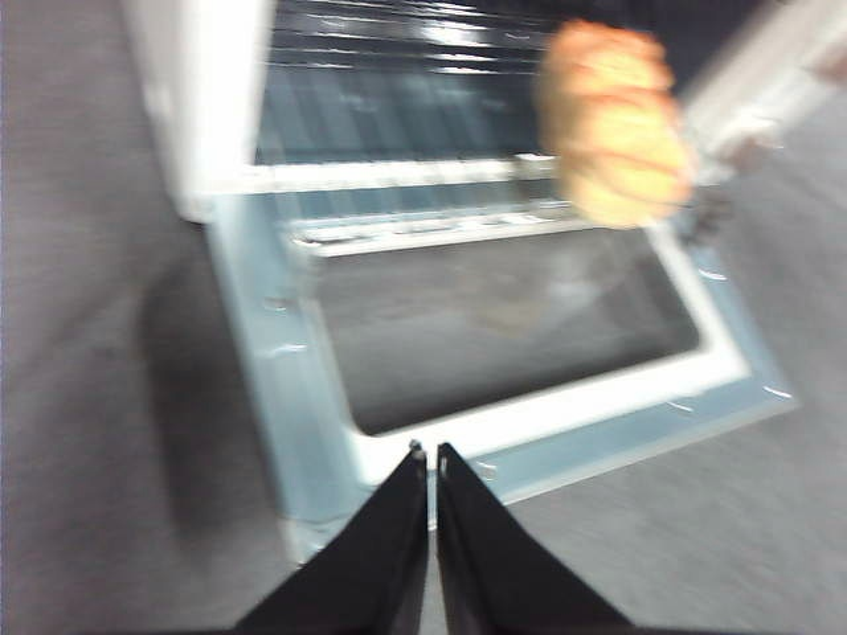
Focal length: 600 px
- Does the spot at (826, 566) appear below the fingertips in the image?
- yes
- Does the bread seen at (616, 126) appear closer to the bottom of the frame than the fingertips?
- no
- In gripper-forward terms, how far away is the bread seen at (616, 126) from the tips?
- 0.178 m
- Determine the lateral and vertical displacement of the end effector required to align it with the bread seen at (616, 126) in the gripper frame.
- 0.085 m to the right and 0.057 m up
